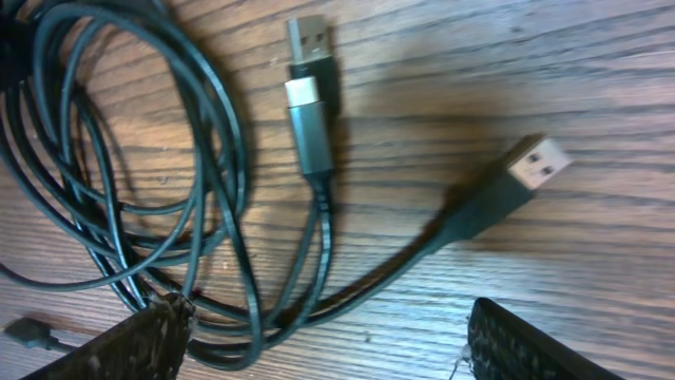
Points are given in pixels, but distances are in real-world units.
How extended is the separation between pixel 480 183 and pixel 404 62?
4.4 cm

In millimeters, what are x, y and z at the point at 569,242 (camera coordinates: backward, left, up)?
(-104, -72, -16)

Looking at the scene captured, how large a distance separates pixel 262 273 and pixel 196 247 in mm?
29

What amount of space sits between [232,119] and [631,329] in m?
0.15

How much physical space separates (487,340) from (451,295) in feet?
0.12

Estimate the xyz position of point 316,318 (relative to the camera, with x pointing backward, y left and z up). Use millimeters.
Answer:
(-139, 7, -53)

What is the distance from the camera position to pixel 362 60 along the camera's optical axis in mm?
110

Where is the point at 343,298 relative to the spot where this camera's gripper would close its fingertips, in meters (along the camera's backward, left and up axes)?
(-0.040, -0.004, -0.008)

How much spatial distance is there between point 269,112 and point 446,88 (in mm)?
62

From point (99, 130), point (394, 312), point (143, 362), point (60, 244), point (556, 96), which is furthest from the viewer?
point (60, 244)

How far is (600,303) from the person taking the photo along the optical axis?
10.6cm

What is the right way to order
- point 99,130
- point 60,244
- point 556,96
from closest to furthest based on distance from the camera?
point 556,96
point 99,130
point 60,244

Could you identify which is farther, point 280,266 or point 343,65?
point 280,266

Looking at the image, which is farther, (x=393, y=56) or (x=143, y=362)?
(x=393, y=56)

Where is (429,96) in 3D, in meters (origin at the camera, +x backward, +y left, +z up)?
(-0.106, -0.030, 0.029)

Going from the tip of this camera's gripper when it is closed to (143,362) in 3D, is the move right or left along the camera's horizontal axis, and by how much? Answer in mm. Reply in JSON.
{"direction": "left", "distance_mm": 39}

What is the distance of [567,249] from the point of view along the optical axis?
0.10m

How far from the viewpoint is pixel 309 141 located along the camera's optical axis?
0.11 metres

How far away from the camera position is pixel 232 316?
154 millimetres

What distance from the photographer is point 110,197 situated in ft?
0.50

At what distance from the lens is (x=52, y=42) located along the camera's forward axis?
141 millimetres

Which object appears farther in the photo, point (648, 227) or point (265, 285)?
point (265, 285)

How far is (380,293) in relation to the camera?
5.10 inches

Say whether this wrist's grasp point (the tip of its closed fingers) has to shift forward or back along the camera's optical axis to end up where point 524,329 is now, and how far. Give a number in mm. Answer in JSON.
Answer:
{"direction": "back", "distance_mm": 22}

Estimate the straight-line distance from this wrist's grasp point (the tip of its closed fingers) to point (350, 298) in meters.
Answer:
0.04

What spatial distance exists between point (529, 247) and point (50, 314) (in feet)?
0.84

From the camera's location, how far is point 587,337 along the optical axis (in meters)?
0.11
